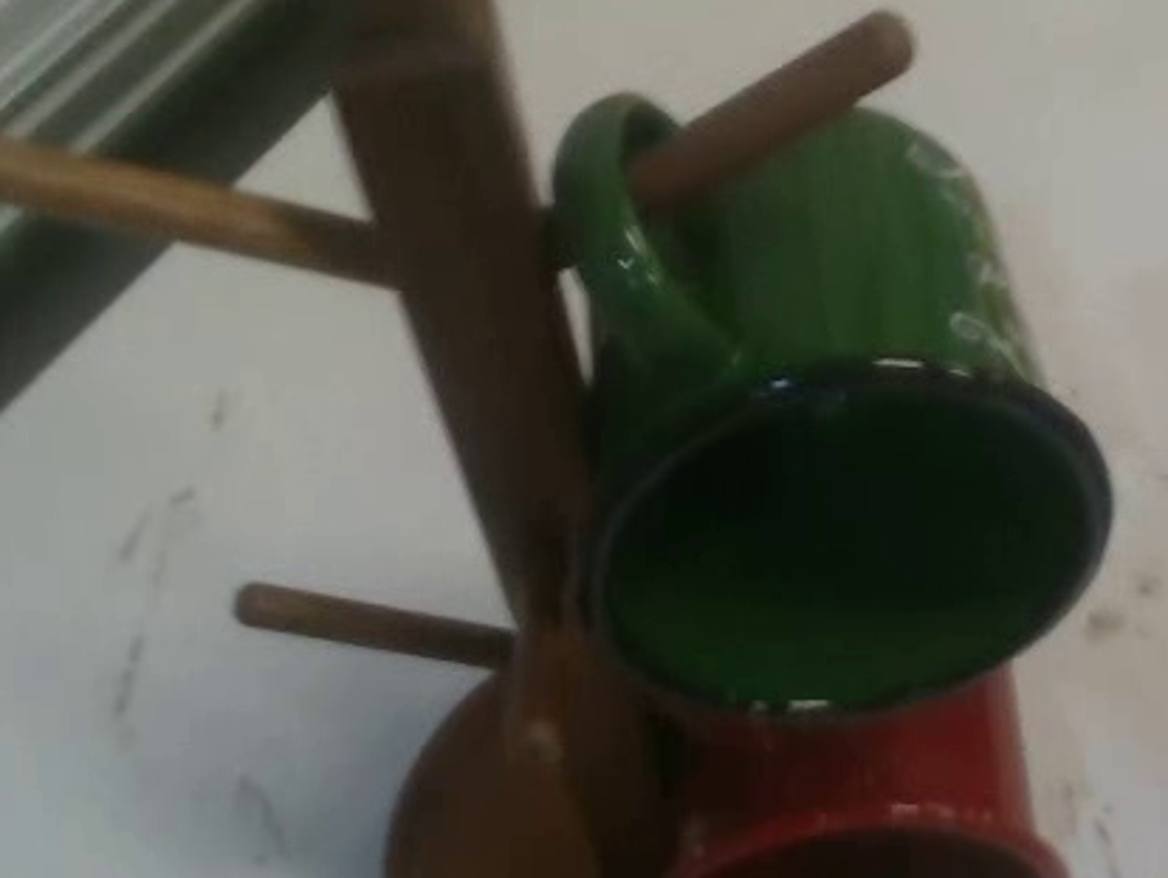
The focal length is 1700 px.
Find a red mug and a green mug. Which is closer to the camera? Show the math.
Red mug: pixel (892, 854), depth ≈ 44.7 cm
Green mug: pixel (847, 512), depth ≈ 31.7 cm
Comparison: 31.7 < 44.7
Answer: green mug
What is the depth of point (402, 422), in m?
0.58
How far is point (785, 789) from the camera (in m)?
0.37
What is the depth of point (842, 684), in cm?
31.3
